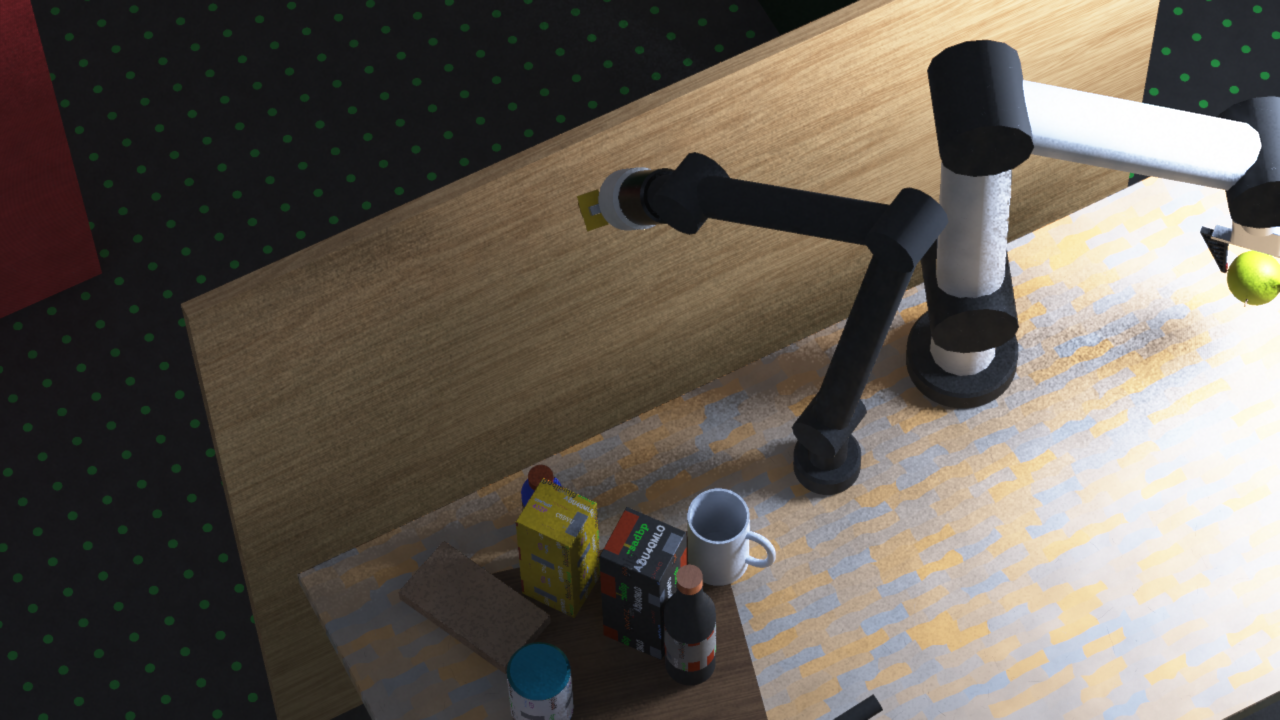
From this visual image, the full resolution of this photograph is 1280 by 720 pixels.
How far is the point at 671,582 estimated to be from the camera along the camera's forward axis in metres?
4.599

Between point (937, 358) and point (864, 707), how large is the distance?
0.488 meters

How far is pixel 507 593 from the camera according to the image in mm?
4742

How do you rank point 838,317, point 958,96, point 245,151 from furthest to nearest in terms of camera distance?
1. point 245,151
2. point 838,317
3. point 958,96

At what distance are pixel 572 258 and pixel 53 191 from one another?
45.92 inches

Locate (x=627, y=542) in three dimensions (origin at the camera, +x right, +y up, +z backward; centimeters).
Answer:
(-1.4, -20.9, -456.0)

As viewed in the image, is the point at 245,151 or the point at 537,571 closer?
the point at 537,571

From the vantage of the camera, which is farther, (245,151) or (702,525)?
(245,151)

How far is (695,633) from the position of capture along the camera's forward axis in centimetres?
458.2

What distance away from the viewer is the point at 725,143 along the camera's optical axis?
4.897 meters

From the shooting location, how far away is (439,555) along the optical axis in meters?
4.769

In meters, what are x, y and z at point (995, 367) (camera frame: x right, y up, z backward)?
(0.435, -0.009, -4.869)

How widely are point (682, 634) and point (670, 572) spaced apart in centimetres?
7.4

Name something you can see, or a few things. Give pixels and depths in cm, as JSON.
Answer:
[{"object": "box", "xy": [640, 580], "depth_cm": 455.6}, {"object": "mug", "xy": [722, 537], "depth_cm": 479.4}]

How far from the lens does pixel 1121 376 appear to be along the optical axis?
490.0 centimetres

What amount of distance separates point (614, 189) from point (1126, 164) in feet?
1.905

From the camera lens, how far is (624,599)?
4621 millimetres

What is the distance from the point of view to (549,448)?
5332 millimetres
